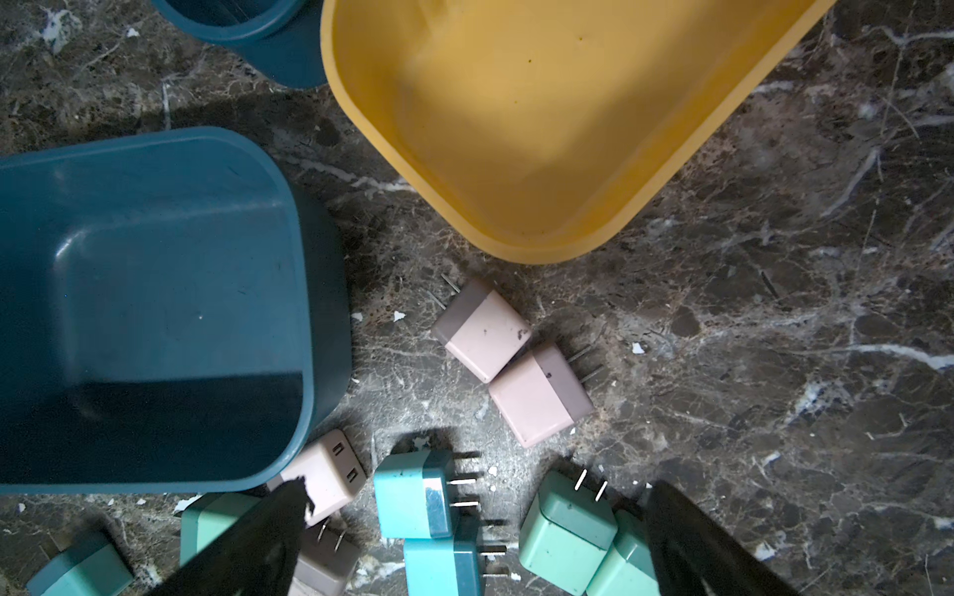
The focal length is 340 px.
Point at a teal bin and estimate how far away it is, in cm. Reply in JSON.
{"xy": [177, 328], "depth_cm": 23.5}
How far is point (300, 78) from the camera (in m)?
0.201
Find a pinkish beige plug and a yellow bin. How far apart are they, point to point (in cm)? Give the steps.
Pinkish beige plug: at (538, 394), depth ≈ 18.3 cm
Yellow bin: at (538, 110), depth ≈ 20.1 cm
Difference in the image plane ≈ 15.4 cm
Depth difference = 20.1 − 18.3 = 1.8 cm
Total distance = √(difference in the image plane² + depth difference²) = √(15.4² + 1.8²) = 15.5 cm
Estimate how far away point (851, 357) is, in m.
0.187
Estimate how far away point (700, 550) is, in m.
0.071
